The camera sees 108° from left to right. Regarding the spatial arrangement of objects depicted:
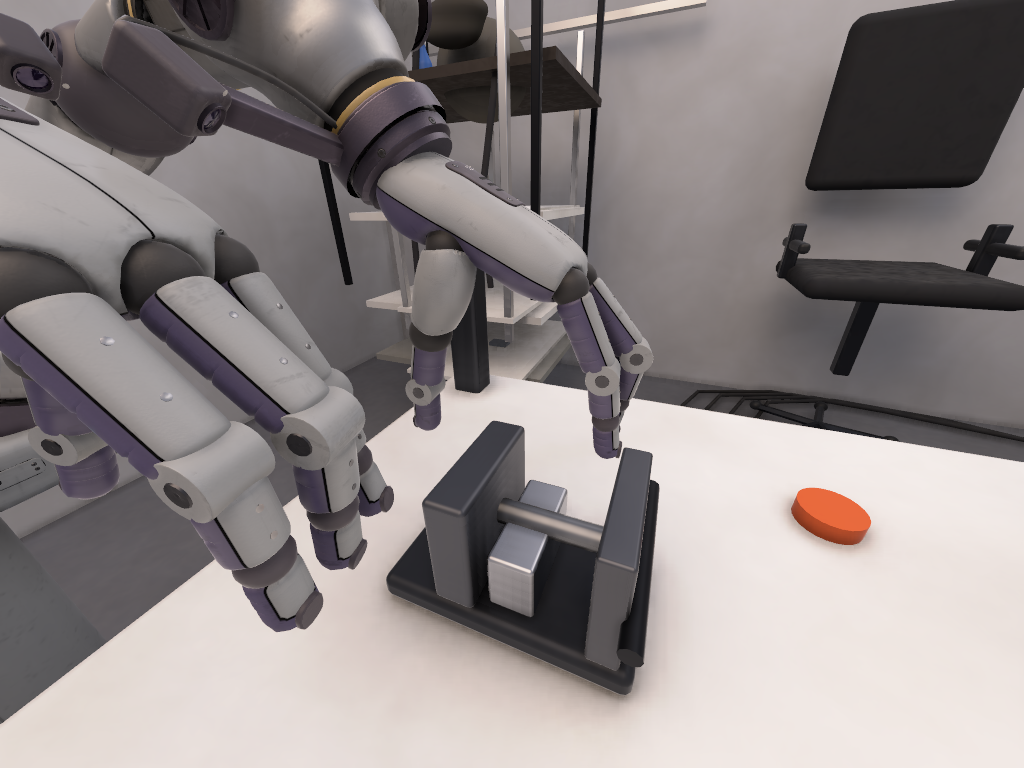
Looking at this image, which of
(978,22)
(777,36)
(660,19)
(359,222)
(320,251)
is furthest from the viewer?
(359,222)

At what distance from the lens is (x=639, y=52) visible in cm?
181.7

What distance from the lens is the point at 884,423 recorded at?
1915 mm

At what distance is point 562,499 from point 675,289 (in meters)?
2.172

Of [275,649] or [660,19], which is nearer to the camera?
[275,649]

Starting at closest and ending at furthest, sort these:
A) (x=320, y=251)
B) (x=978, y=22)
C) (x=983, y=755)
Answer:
(x=983, y=755)
(x=978, y=22)
(x=320, y=251)

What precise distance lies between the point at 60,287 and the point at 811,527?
552mm

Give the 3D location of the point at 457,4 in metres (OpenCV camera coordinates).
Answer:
(-0.164, -1.139, 1.114)

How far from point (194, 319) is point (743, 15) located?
2482 millimetres

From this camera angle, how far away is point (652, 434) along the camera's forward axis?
0.571m

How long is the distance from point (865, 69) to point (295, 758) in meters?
2.356

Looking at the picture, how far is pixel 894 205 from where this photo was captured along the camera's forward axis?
5.566ft

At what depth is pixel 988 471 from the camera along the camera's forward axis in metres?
0.482

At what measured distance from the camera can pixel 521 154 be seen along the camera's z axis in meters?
2.212

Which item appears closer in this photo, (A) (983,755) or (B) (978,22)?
(A) (983,755)

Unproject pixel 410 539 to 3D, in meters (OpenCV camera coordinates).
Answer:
(-0.110, 0.168, 0.401)

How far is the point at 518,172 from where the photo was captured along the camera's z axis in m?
2.260

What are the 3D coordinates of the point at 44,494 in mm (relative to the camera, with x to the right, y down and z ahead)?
(-1741, 412, 1382)

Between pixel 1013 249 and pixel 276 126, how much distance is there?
2.097 metres

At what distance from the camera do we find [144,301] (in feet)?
0.291

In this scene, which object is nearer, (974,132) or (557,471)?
(557,471)

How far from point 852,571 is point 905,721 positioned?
128mm

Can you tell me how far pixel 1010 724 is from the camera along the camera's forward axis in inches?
9.97
